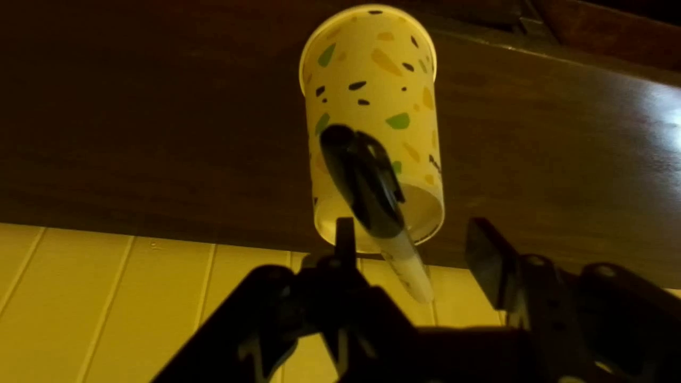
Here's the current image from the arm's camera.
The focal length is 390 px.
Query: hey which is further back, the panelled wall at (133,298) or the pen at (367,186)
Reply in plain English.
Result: When the panelled wall at (133,298) and the pen at (367,186) are compared by camera distance, the farther is the panelled wall.
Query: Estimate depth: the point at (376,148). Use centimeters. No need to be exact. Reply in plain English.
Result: The point at (376,148) is at a depth of 13cm.
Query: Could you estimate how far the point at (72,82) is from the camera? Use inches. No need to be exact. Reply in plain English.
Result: The distance between the lens and the point at (72,82) is 10in.
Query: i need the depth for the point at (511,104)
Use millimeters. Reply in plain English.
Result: The z-distance from the camera to the point at (511,104) is 264mm.
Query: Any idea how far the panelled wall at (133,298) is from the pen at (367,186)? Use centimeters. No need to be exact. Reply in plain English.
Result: distance from the panelled wall at (133,298) to the pen at (367,186) is roughly 35cm
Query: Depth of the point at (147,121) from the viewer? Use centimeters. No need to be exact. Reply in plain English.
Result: The point at (147,121) has a depth from the camera of 27cm.
